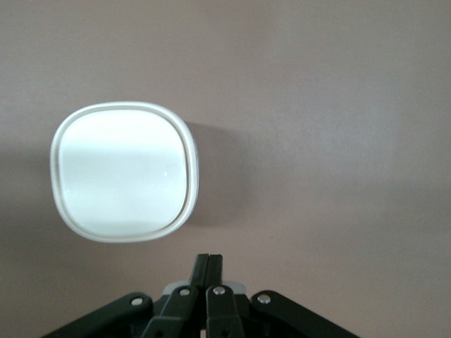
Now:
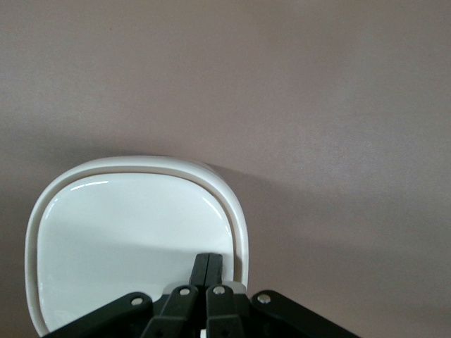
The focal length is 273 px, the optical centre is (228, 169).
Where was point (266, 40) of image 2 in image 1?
[205, 17]
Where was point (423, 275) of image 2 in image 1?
[352, 187]
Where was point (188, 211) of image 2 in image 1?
[148, 128]
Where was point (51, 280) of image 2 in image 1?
[65, 186]
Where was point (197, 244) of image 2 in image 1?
[156, 150]
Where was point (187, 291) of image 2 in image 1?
on the gripper
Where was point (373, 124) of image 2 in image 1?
[297, 73]
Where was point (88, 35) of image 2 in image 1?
[69, 28]
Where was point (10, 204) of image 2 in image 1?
[26, 166]
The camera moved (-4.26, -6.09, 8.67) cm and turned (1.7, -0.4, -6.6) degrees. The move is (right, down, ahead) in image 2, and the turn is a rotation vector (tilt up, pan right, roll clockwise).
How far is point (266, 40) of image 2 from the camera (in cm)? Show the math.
Match in image 1: (205, 17)
Lens distortion: small
Corrected for the turn = (205, 17) rotated by (-1.7, 0.4, 6.6) degrees = (224, 26)
Shift in x = 224 - 266 = -42 px
Pixels from centre = 224 - 228 = -4 px
Depth = (focal length * move right - pixels from centre * move ahead) / shift = (273 * (-4.26) - (-4) * 8.67) / (-42) = (-1162.98 - (-34.68)) / (-42) = -1128.3 / (-42) = 26.9 cm
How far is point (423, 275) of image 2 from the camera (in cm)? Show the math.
Match in image 1: (352, 187)
Lens distortion: small
Corrected for the turn = (352, 187) rotated by (-1.7, 0.4, 6.6) degrees = (351, 210)
Shift in x = 351 - 423 = -72 px
Pixels from centre = 351 - 228 = 123 px
Depth = (focal length * move right - pixels from centre * move ahead) / shift = (273 * (-4.26) - 123 * 8.67) / (-72) = (-1162.98 - 1066.41) / (-72) = -2229.39 / (-72) = 31.0 cm
